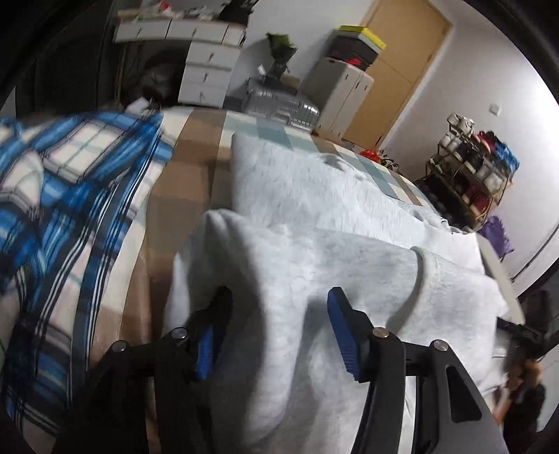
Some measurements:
Which of these is closer to the viewer: the checked sheet at (x=196, y=168) or the silver suitcase at (x=280, y=105)?
a) the checked sheet b) the silver suitcase
a
Would you say the spot at (x=163, y=194) lies more than 300 mm from where the camera is?
a) Yes b) No
b
Next: the spot at (x=390, y=127) or the spot at (x=447, y=199), which is closer to the camera?
a) the spot at (x=447, y=199) b) the spot at (x=390, y=127)
a
Give the range difference of the spot at (x=231, y=67) relative to the spot at (x=223, y=277).
a) 1713 mm b) 955 mm
b
how far the spot at (x=447, y=199) from the checked sheet at (x=196, y=168)
a) 1807 mm b) 3466 mm c) 6646 mm
a
Depth of the spot at (x=380, y=100) from the viewer?
a) 1249 mm b) 1760 mm
b
How far is the spot at (x=396, y=110) to the silver suitcase at (x=280, y=105)?
a) 1605 mm b) 3014 mm c) 5662 mm d) 10637 mm
a
How far apart are the spot at (x=223, y=277) and the spot at (x=380, y=100) in real space, point to point?
a) 2471 mm b) 1450 mm
a
